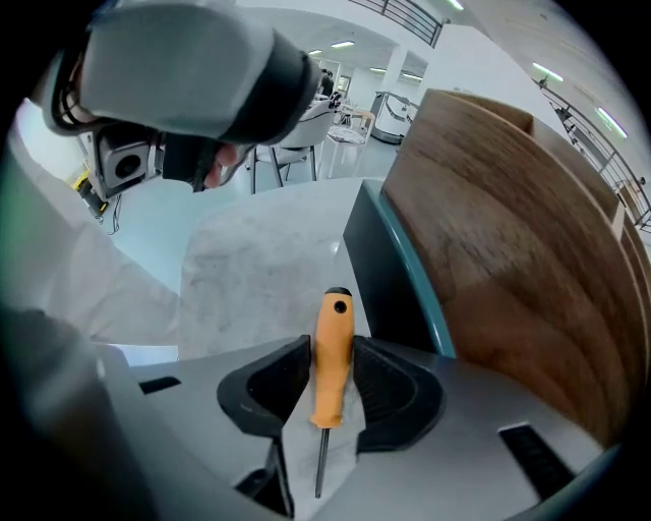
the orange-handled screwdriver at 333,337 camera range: 9.9 cm
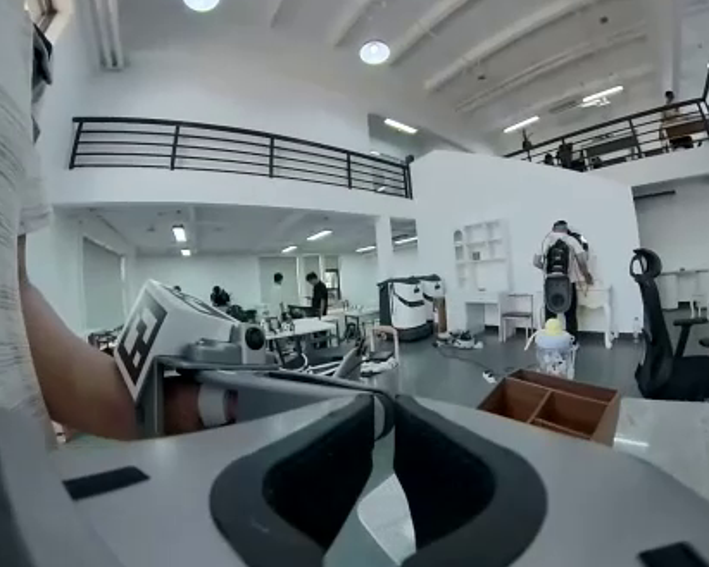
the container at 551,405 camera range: 32.9 cm
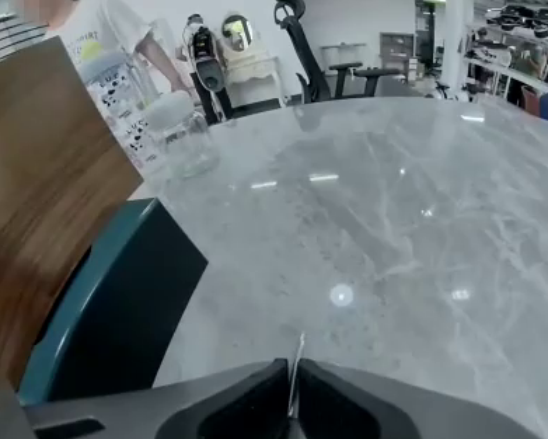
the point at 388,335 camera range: 9.9 cm
